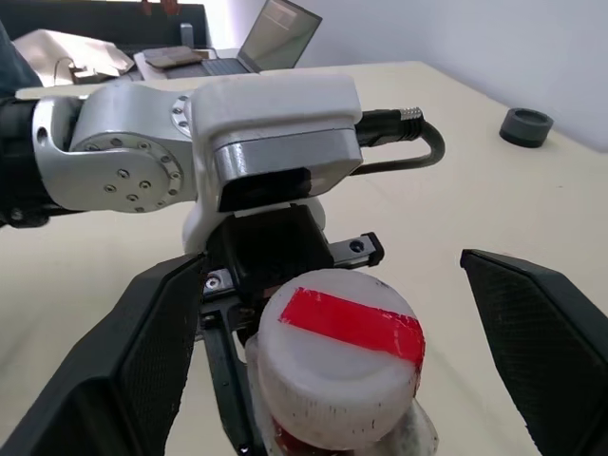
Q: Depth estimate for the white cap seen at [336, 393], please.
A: It's about 7.7 cm away.
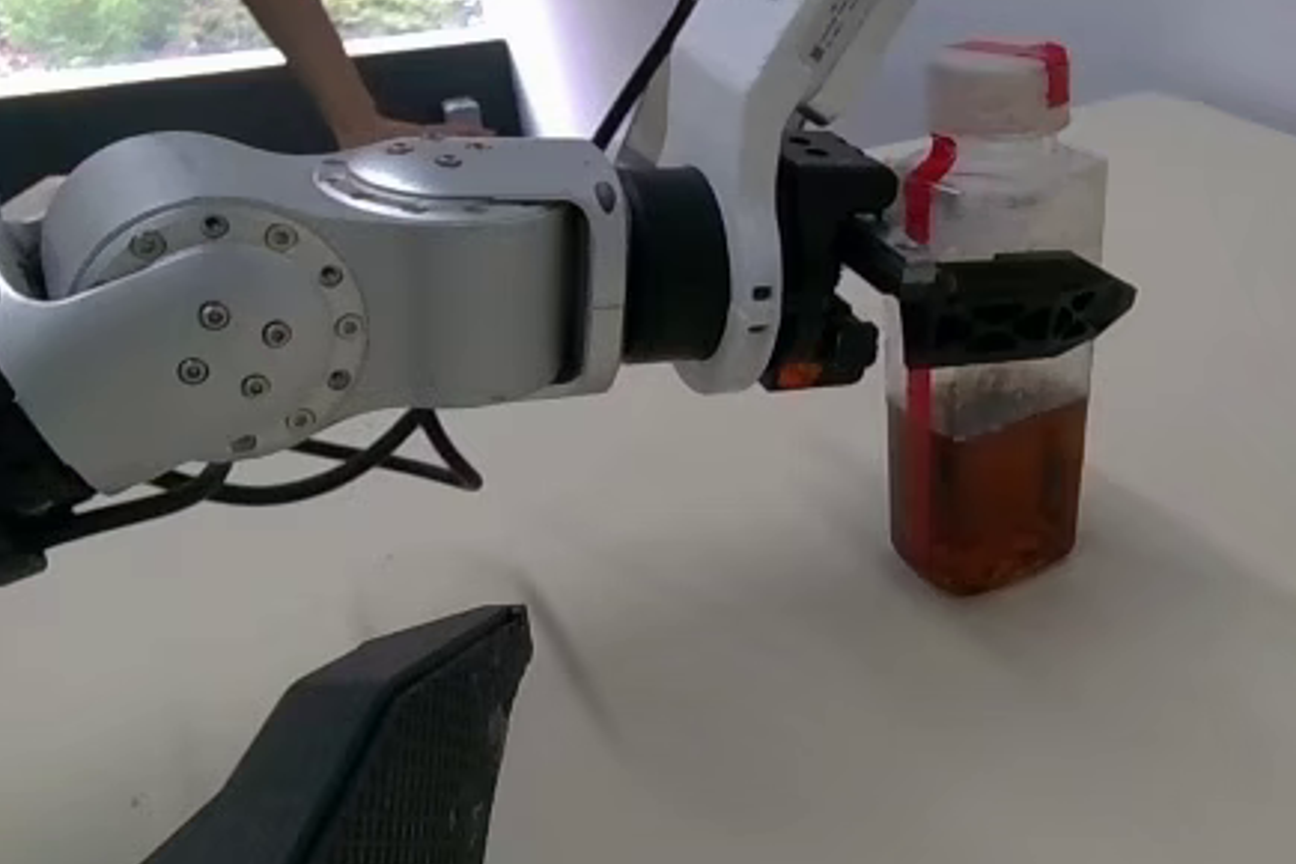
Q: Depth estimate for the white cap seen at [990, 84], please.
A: It's about 28.9 cm away.
